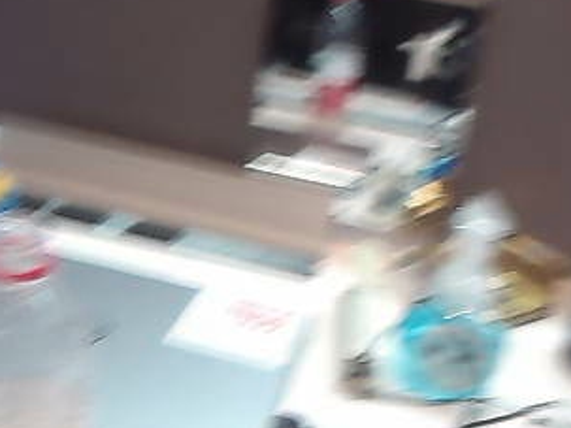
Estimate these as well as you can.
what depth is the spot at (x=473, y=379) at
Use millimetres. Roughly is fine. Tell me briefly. Looks like 650 mm.
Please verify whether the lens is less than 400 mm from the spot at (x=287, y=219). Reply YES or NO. NO.
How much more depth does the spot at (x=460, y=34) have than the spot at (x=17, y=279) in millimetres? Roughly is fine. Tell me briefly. by 472 mm
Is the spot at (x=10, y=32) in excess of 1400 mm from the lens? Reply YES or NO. NO.
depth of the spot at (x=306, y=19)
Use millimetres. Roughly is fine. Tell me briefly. 840 mm or so.
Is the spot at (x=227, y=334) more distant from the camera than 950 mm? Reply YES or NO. NO.
